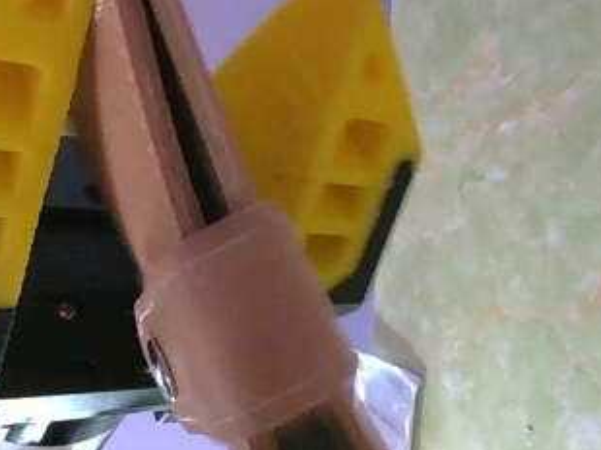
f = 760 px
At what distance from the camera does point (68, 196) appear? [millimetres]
Its depth is about 164mm.
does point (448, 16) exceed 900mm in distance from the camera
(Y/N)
N
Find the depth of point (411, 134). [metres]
About 0.141m from the camera.
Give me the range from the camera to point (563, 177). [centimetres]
Close to 34.5cm.
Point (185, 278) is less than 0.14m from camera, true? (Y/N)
Y
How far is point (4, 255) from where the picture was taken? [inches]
4.4in or so.
